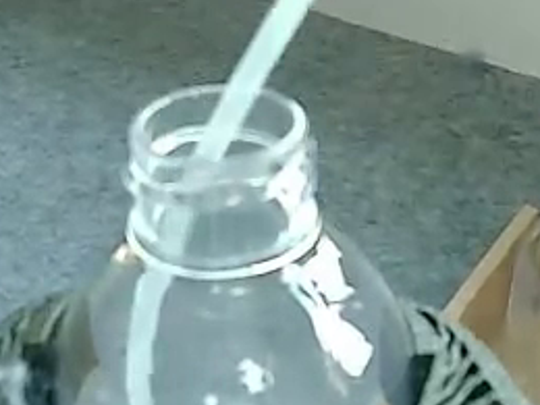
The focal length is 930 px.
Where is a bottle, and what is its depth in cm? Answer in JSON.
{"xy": [212, 401], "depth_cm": 10.6}
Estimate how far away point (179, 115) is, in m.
0.109
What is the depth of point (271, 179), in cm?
10.3
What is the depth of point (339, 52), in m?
0.535
